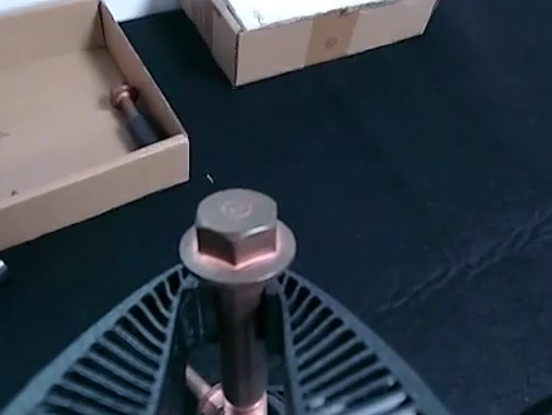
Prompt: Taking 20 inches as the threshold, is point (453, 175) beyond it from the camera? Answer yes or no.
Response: No.

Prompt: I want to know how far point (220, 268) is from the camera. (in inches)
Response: 4.4 inches or so.

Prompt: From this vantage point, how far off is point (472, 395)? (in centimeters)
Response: Its depth is about 32.1 centimeters.

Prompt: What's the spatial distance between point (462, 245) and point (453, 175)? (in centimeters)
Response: Around 5.4 centimeters.

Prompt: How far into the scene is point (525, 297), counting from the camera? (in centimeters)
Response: It's roughly 36.3 centimeters from the lens.

